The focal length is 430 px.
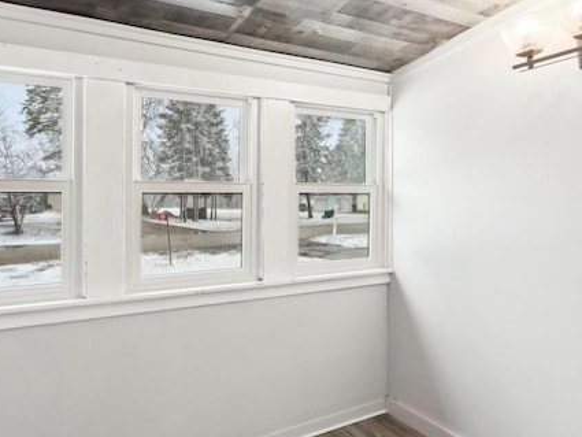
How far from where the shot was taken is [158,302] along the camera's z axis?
7.16 ft

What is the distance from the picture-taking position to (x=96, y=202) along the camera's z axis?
2.05 m

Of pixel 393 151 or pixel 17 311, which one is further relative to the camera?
pixel 393 151

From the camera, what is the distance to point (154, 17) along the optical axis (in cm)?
205

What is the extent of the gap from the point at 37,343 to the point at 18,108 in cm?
106

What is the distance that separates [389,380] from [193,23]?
2.46 m

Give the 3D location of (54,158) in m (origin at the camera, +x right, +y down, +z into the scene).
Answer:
(-1.11, -0.28, 2.04)

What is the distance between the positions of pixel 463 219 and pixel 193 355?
5.33ft

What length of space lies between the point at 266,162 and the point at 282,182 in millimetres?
157

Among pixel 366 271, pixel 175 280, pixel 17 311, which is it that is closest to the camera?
pixel 17 311

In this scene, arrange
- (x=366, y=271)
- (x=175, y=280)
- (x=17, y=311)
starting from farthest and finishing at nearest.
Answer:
1. (x=366, y=271)
2. (x=175, y=280)
3. (x=17, y=311)

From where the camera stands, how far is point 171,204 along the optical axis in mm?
2306

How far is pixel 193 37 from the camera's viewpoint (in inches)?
89.6

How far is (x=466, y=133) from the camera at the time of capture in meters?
2.33

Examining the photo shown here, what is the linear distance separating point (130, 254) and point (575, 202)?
2060mm

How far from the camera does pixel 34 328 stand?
1.94m

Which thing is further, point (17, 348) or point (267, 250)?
point (267, 250)

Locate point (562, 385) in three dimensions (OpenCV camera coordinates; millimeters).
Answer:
(1197, 738, 1879)

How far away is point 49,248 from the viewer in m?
2.04

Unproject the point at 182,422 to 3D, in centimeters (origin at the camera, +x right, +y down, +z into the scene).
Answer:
(-56, 107, 225)

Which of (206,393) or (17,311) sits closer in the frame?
(17,311)

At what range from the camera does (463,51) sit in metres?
2.34

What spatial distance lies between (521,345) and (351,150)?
1.53m
